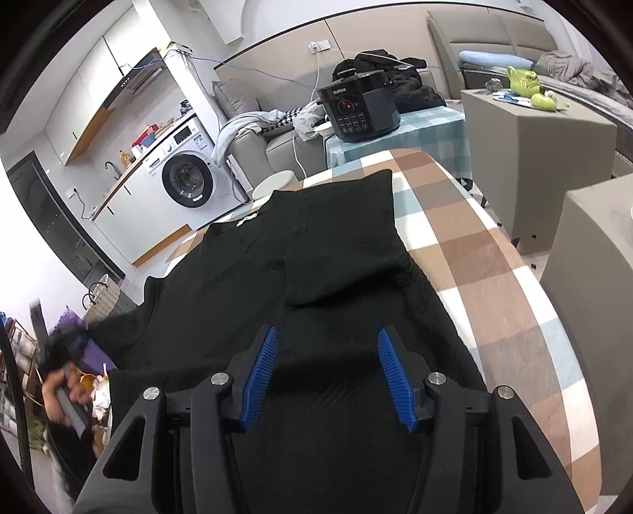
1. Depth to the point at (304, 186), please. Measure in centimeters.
Estimated at 47.0 centimeters.
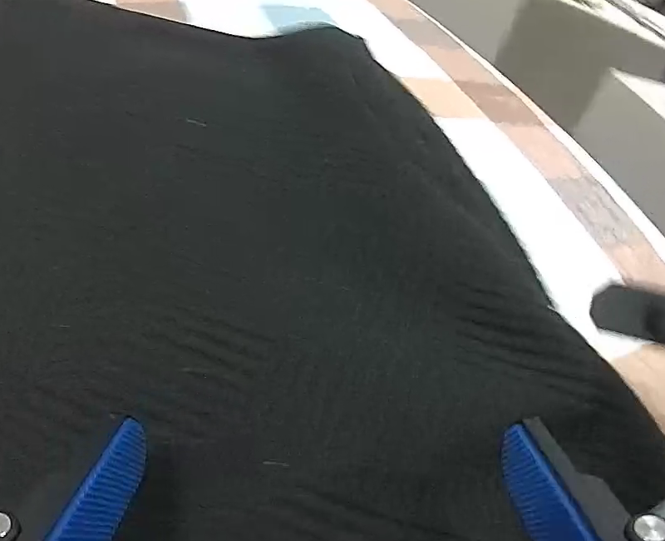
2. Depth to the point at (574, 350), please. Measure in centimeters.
Estimated at 18.6 centimeters.
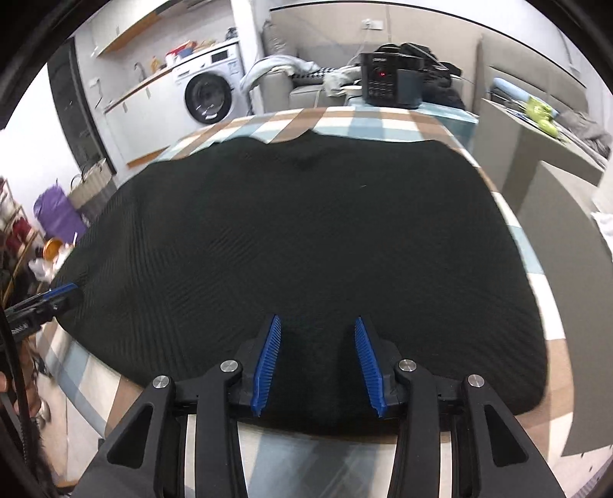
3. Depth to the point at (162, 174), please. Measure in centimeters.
Estimated at 29.5 centimeters.
